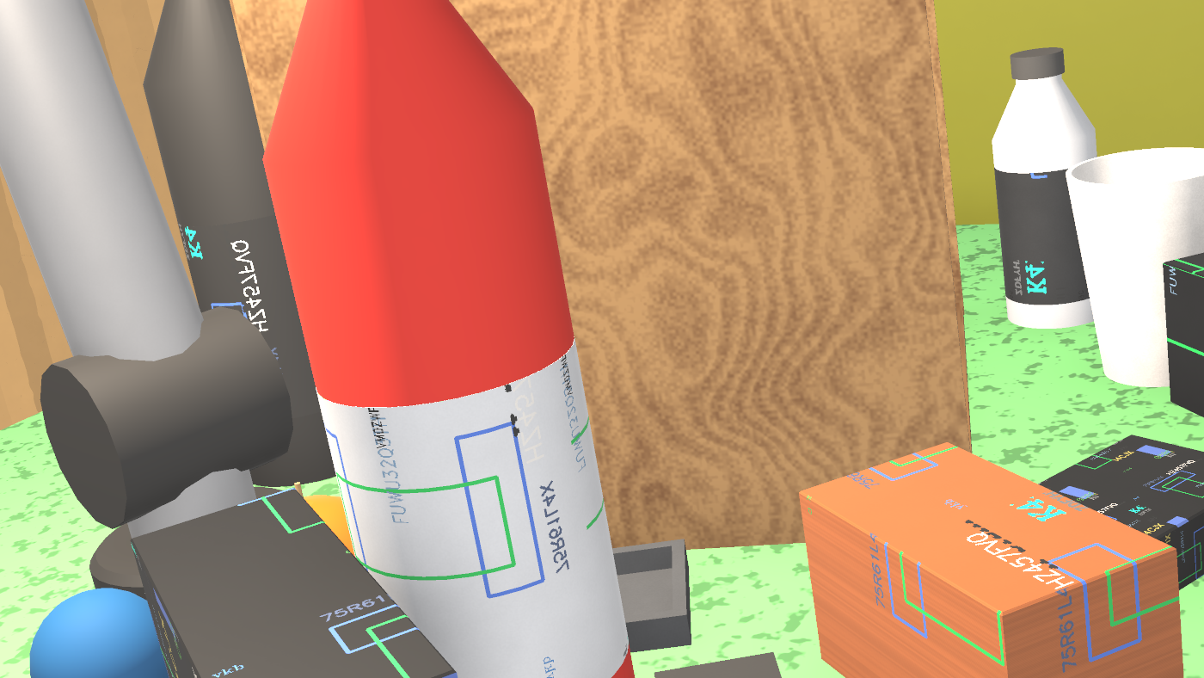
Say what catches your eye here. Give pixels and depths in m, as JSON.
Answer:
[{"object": "box", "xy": [983, 577], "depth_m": 0.475}]

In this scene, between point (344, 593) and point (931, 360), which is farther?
point (931, 360)

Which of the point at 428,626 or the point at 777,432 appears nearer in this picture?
the point at 428,626

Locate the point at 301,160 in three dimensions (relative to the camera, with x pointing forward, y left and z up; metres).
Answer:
(0.453, 0.090, 0.054)

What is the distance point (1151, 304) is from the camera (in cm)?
77.1

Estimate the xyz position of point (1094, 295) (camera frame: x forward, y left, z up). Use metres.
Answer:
(0.797, -0.260, 0.023)

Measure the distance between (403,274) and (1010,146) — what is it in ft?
1.734

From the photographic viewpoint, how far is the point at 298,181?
455mm

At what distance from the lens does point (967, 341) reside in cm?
90.7

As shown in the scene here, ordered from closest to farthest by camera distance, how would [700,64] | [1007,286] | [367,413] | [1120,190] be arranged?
[367,413], [700,64], [1120,190], [1007,286]

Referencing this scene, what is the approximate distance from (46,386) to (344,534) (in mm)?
165

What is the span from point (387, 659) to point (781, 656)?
0.680 feet

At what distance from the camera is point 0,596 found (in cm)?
77.7

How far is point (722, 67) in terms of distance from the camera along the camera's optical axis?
62.2 cm

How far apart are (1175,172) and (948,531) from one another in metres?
0.388

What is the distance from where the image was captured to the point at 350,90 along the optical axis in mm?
449

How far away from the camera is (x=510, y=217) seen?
0.464 metres

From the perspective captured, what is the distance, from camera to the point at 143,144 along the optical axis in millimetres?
3213
